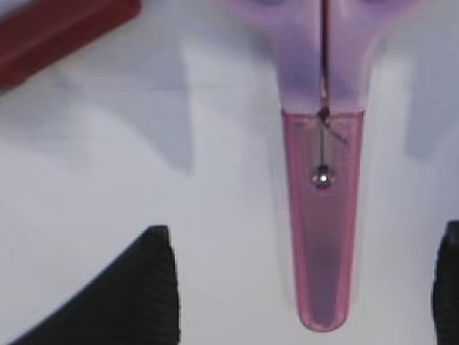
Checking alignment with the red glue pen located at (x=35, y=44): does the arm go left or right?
Left.

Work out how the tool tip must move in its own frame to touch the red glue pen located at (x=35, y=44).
5.2 cm to the left, 3.6 cm up, 1.6 cm forward.

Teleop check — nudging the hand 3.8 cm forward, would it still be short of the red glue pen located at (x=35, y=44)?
Nope.

